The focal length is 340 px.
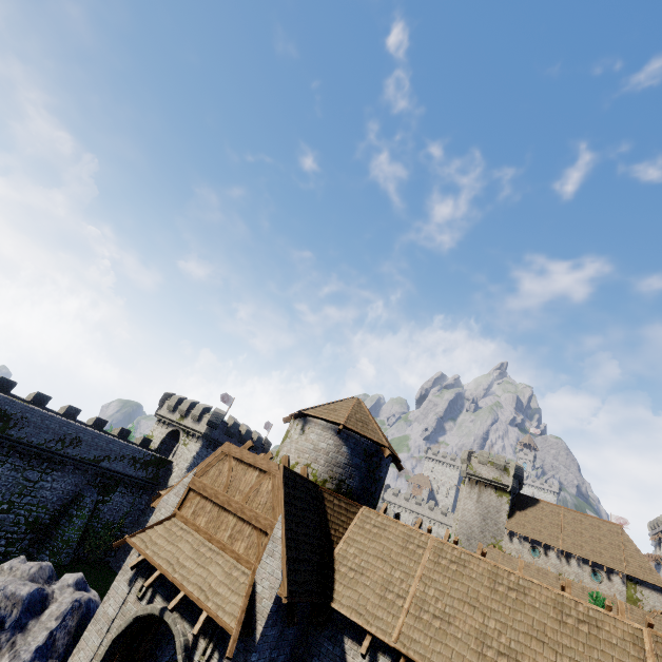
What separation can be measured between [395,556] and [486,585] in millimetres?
3000

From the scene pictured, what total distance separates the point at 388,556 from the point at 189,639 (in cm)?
678

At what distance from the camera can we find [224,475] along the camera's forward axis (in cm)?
1282

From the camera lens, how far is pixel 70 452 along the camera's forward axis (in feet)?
97.0

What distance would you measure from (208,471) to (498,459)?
46849 mm

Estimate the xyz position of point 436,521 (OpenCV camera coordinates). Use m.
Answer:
(24.56, 44.86, 77.99)

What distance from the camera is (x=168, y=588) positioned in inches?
437

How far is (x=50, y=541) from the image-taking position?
93.2 ft

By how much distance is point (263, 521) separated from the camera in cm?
1105

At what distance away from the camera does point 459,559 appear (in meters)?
11.8

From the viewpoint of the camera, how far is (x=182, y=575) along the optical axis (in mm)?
10492

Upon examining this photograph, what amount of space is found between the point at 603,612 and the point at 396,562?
19.8ft

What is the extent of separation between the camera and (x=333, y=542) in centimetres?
1291

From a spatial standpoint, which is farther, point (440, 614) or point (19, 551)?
point (19, 551)

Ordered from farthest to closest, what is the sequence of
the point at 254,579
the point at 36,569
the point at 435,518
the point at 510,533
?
the point at 435,518 > the point at 510,533 > the point at 36,569 > the point at 254,579

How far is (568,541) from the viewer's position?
41.0 metres

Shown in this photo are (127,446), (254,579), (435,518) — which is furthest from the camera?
(435,518)

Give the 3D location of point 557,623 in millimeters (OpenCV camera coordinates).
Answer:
(6596, 8627, 9793)

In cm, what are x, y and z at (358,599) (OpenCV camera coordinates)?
(92, 898, 1111)

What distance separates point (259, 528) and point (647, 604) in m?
48.9

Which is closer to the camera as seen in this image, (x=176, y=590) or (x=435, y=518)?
(x=176, y=590)

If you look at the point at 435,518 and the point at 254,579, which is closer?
the point at 254,579

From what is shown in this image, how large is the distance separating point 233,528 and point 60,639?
23.9ft
